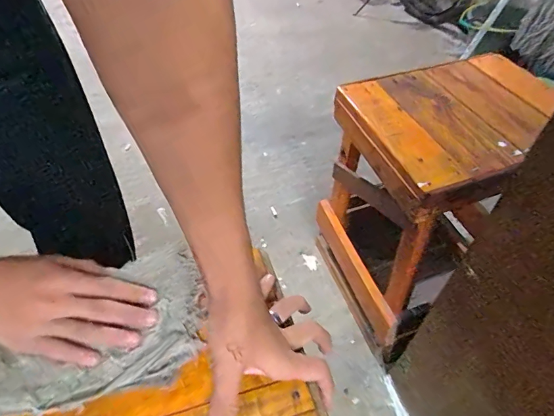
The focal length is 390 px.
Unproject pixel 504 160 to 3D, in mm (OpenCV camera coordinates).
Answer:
(310, -64, 527)

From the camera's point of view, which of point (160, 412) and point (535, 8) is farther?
point (535, 8)

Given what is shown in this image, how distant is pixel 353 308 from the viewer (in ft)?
2.89

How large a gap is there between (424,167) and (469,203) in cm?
11.0

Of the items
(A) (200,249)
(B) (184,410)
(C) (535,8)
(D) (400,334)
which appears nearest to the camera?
(A) (200,249)

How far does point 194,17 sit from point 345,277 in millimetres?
760

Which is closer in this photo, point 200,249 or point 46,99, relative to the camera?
point 200,249

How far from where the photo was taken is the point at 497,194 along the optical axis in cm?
52.3

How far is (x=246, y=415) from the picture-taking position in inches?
13.04

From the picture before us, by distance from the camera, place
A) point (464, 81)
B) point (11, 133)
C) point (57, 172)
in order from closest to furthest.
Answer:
point (11, 133)
point (57, 172)
point (464, 81)

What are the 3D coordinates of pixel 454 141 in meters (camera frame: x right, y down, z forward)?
(0.262, -0.098, 0.574)

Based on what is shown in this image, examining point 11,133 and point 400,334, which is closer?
point 11,133

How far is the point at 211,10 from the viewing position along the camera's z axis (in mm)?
181

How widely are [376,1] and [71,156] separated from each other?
2.17 metres

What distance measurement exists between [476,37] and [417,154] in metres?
1.16

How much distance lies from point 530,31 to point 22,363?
1.69m

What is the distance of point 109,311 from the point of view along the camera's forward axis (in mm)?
375

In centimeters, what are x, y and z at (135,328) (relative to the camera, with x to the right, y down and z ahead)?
(-13.2, 11.2, 37.3)

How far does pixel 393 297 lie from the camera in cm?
74.1

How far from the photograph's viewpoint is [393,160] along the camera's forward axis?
554mm

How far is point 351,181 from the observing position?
753 mm

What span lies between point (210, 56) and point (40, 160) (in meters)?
0.44

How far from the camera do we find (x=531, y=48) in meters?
1.38
